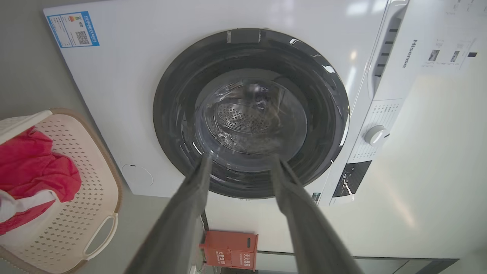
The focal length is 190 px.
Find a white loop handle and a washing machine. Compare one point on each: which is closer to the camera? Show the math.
White loop handle: at (86, 256), depth ≈ 36.2 cm
Washing machine: at (237, 81), depth ≈ 42.2 cm
Depths: 36.2 < 42.2
Closer: white loop handle
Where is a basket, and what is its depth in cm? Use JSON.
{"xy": [44, 246], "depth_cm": 35.3}
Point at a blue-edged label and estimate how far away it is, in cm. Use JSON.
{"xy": [71, 25], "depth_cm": 37.4}
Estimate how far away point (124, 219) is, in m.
0.688
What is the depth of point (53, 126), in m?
0.363
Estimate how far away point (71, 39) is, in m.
0.391
